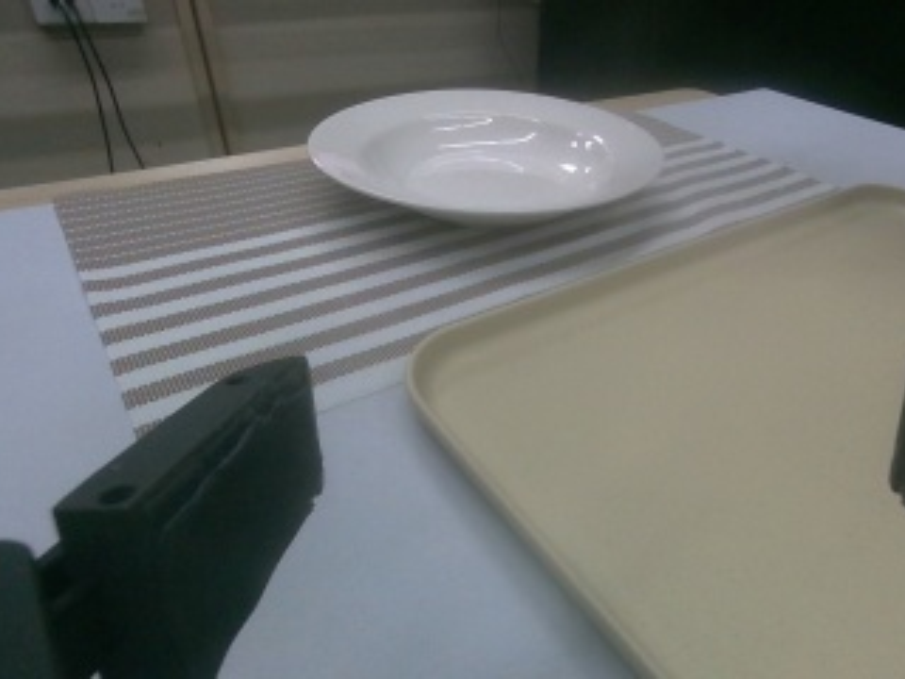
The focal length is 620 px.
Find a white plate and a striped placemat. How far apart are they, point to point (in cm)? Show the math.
White plate: at (482, 157), depth: about 42.9 cm
Striped placemat: at (250, 267), depth: about 30.4 cm
Difference across the image: about 13.8 cm
Depth difference = 42.9 - 30.4 = 12.5 cm
Distance = sqrt(difference across the image^2 + depth difference^2) = sqrt(13.8^2 + 12.5^2) = 18.6 cm
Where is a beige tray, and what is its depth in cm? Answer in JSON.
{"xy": [660, 405], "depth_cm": 23.8}
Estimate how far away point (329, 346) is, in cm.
25.9
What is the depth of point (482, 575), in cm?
17.8
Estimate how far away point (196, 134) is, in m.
1.351
